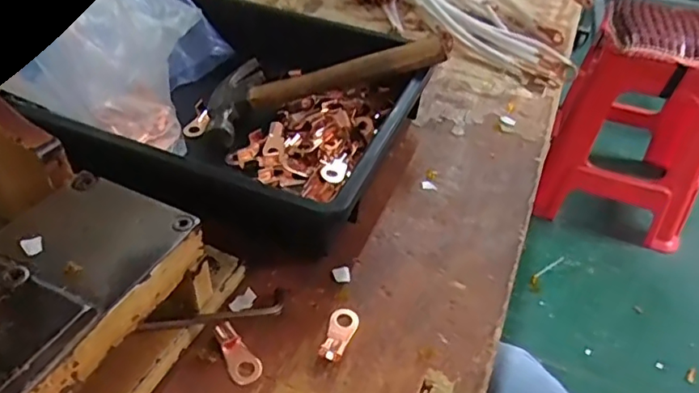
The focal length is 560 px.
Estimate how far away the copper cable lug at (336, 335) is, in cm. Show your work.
Opposite edges: (350, 309), (325, 359)
Actual span parallel to the image plane ≈ 3.6 cm
Span in pixels = sqrt((350 - 325)^2 + (359 - 309)^2) = 56 px
Depth = focal length * actual span / span in pixels = 560 * 3.6 / 56 = 36.0 cm
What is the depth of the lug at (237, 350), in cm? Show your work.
Opposite edges: (213, 327), (256, 380)
Actual span parallel to the image plane ≈ 4.2 cm
Span in pixels = sqrt((256 - 213)^2 + (380 - 327)^2) = 68 px
Depth = focal length * actual span / span in pixels = 560 * 4.2 / 68 = 34.6 cm
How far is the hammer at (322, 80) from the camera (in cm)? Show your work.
Opposite edges: (207, 131), (449, 36)
Actual span parallel to the image plane ≈ 24.3 cm
Span in pixels = sqrt((449 - 207)^2 + (131 - 36)^2) = 260 px
Depth = focal length * actual span / span in pixels = 560 * 24.3 / 260 = 52.3 cm
